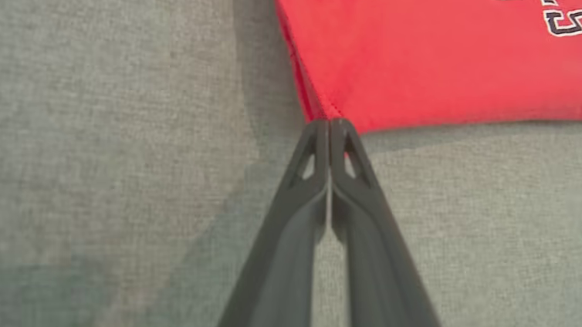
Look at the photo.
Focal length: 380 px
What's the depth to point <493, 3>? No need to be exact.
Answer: 21 cm
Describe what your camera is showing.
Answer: Two dark gripper fingers reach toward the corner of a red piece of fabric with part of some dark, light-outlined lettering, on a grey textured surface.
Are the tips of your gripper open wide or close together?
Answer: The tips of your gripper are close together.
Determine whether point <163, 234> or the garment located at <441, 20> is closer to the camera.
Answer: point <163, 234>
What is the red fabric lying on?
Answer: The red fabric is lying on a grey, woven-looking surface.
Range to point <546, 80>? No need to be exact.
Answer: 20 cm
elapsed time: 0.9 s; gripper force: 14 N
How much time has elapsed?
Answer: 0.9 s
